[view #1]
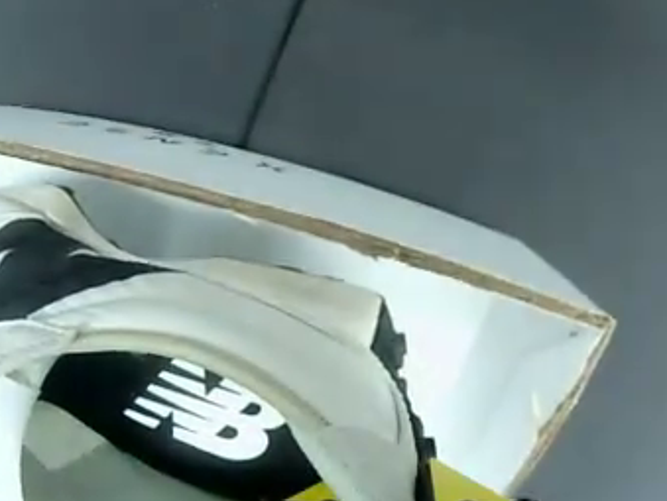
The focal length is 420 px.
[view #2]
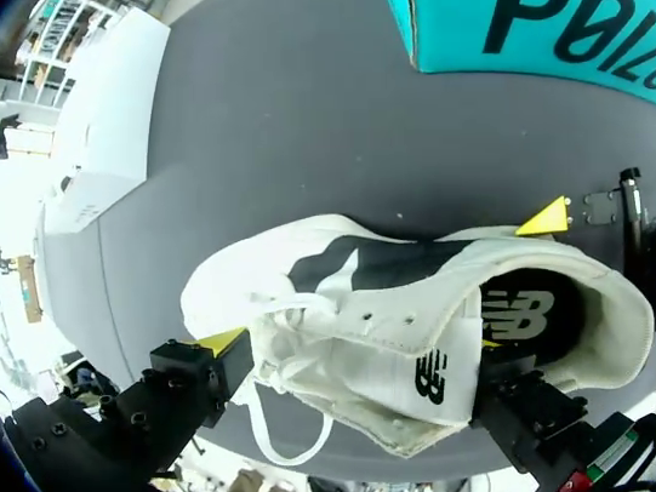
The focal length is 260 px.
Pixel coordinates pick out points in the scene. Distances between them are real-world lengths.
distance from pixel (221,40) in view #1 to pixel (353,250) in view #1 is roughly 157 mm
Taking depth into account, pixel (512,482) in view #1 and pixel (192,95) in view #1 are 250 mm apart.
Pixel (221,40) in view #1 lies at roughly 201 mm from the camera.
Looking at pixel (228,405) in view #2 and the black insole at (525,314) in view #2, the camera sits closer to the black insole at (525,314) in view #2.
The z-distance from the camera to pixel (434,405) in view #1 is 244 mm.
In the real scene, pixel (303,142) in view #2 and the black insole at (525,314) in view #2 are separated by 196 mm, point to point.
